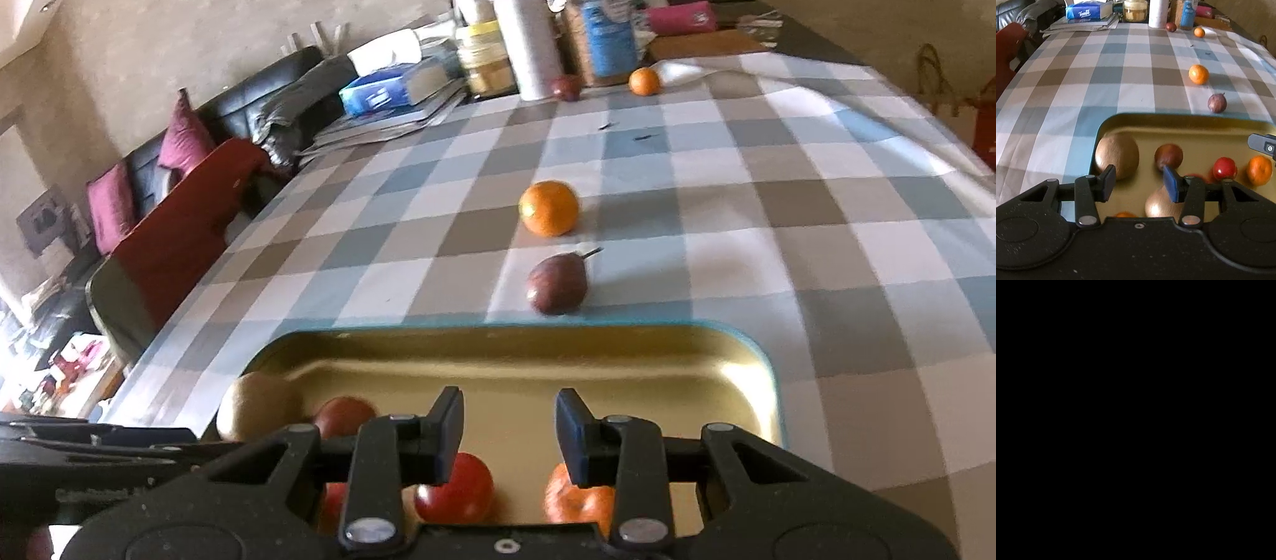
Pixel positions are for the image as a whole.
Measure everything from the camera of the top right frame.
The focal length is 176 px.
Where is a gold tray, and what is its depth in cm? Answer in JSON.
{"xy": [1221, 127], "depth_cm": 26.5}
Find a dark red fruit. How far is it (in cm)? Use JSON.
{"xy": [1168, 156], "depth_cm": 20.8}
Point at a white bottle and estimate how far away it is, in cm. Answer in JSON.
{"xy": [1159, 3], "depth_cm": 47.7}
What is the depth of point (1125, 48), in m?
0.436
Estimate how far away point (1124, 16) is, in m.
0.581
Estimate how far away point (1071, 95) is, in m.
0.314
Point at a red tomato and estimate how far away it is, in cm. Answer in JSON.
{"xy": [1224, 168], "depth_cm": 20.2}
